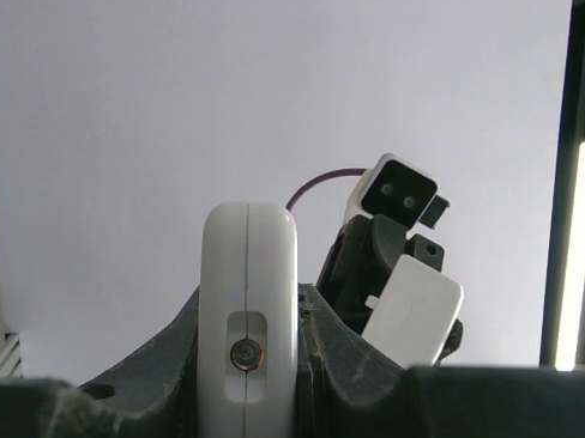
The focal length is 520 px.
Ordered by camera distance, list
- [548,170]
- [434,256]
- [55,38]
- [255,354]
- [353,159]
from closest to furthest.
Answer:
1. [255,354]
2. [434,256]
3. [55,38]
4. [353,159]
5. [548,170]

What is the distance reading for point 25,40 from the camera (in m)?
0.710

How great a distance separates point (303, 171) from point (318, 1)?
0.260 metres

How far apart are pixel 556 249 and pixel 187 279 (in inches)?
91.99

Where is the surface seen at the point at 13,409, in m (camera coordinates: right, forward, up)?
(-0.018, 0.033, -0.013)

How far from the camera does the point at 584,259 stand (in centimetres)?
243.7

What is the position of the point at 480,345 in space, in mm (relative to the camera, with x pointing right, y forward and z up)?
(344, 963, -233)

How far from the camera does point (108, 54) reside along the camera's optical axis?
74.0cm

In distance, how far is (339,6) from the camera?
804mm

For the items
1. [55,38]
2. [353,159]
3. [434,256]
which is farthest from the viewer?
[353,159]

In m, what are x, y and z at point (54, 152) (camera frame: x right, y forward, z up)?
(-0.350, 0.743, 0.098)

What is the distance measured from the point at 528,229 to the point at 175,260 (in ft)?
2.041

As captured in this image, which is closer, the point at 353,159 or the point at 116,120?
the point at 116,120

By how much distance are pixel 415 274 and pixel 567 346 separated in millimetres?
2703

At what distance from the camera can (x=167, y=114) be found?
772 mm

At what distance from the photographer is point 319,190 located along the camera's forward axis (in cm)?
84.7

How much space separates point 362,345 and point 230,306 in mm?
26

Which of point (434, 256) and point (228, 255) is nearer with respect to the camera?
point (228, 255)

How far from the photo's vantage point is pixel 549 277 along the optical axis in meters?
2.684

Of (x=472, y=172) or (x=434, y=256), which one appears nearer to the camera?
(x=434, y=256)

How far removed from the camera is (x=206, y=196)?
0.805 m

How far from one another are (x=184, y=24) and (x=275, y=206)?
0.740 metres

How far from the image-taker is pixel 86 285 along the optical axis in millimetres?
787
